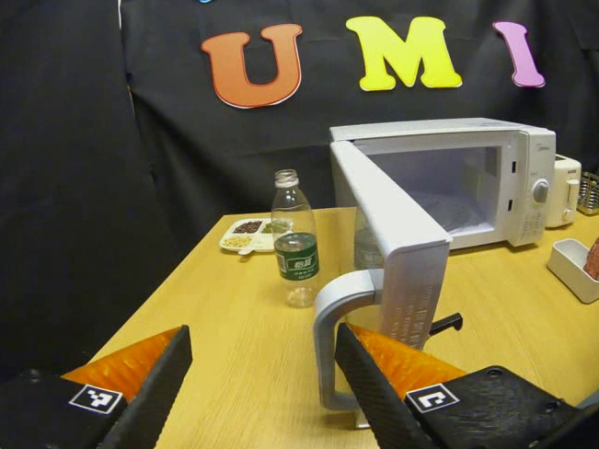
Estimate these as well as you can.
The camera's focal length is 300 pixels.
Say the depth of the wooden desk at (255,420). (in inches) 9.5 inches
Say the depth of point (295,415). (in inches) 9.7 inches
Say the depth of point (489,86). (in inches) 28.7 inches
